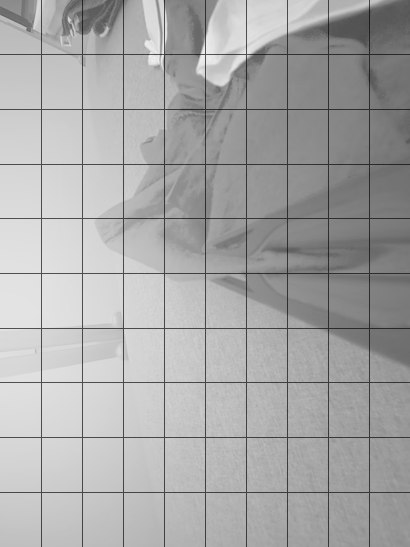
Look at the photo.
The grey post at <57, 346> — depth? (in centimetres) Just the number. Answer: 53.1
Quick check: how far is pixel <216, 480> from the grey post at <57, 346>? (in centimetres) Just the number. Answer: 44.4
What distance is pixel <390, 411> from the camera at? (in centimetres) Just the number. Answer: 12.5
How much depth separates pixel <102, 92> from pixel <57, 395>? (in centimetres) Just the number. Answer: 9.1
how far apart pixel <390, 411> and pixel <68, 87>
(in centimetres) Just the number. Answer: 109.3
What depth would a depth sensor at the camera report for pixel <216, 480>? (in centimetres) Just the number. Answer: 19.9
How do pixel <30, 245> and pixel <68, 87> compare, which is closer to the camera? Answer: pixel <30, 245>
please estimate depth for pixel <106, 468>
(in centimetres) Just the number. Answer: 49.6
